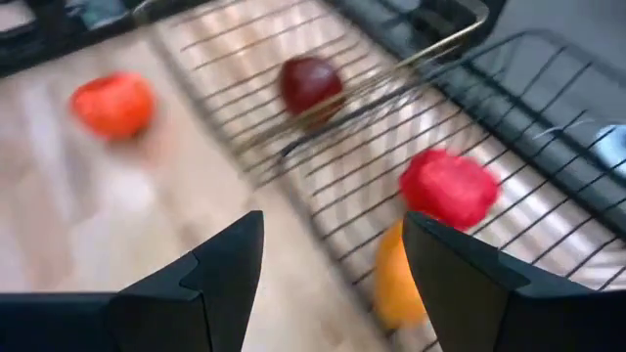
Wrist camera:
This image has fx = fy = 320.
the yellow fruit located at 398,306 vs the red pepper located at 448,187 closer to fingers: yellow fruit
